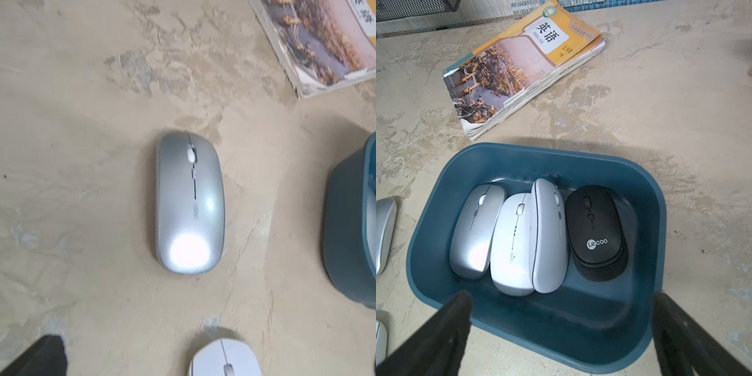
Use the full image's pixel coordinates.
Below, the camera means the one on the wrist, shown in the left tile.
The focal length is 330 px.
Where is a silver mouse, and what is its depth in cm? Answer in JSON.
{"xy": [189, 201], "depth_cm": 24.8}
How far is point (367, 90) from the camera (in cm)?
43.8
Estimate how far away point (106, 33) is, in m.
0.292
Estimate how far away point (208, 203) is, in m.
0.253
